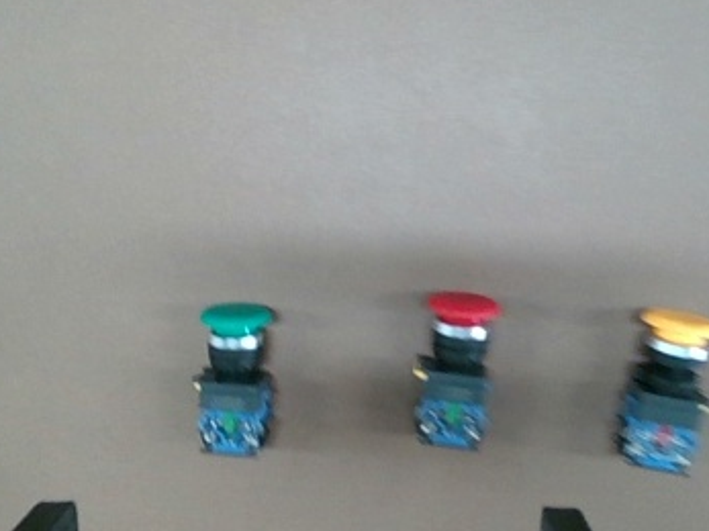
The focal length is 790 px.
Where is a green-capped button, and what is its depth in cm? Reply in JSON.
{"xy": [233, 317], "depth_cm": 42.3}
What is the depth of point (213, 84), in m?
0.437
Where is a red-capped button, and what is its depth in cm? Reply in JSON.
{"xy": [456, 307], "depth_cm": 40.9}
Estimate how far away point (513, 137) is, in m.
0.425
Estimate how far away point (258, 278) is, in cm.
44.6
